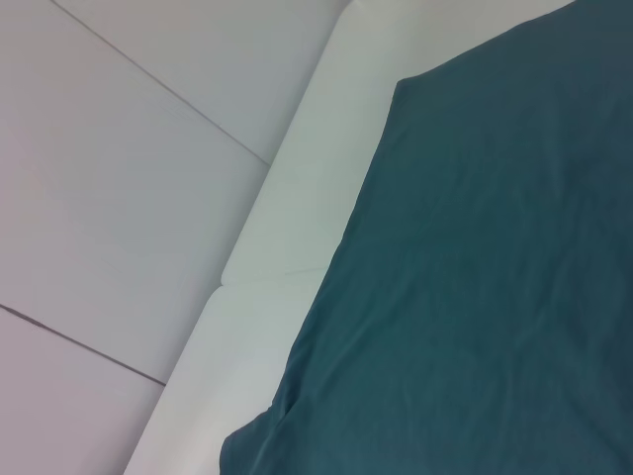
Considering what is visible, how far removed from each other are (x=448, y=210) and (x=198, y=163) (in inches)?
18.39

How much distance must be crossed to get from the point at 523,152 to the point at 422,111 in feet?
0.627

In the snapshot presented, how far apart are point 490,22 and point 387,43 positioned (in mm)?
213

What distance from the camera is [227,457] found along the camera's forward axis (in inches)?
23.45

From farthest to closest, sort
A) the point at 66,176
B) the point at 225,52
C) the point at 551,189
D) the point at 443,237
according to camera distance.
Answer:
1. the point at 225,52
2. the point at 66,176
3. the point at 443,237
4. the point at 551,189

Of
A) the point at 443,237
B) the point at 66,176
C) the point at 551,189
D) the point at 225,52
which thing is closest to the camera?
the point at 551,189

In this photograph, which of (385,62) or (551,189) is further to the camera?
(385,62)

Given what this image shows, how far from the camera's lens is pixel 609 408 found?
0.336 metres

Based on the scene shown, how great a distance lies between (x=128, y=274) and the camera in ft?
2.689

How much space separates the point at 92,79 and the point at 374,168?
411 mm

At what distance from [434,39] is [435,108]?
0.468 ft

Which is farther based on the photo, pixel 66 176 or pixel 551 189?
pixel 66 176

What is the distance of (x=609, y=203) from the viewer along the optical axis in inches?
16.18

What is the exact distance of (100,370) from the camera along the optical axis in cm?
79.2

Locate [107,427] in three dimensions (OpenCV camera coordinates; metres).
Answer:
(-0.282, 0.245, 0.792)

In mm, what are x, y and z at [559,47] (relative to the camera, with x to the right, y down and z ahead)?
(214, -174, 547)

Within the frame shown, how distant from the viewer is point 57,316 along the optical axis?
767 mm

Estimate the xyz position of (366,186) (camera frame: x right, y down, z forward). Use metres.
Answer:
(0.050, -0.061, 0.678)

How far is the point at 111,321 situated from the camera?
0.803 meters

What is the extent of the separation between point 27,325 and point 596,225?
2.147 ft

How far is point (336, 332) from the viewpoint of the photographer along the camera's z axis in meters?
0.572

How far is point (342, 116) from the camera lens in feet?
2.757

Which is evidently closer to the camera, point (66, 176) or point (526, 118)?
point (526, 118)
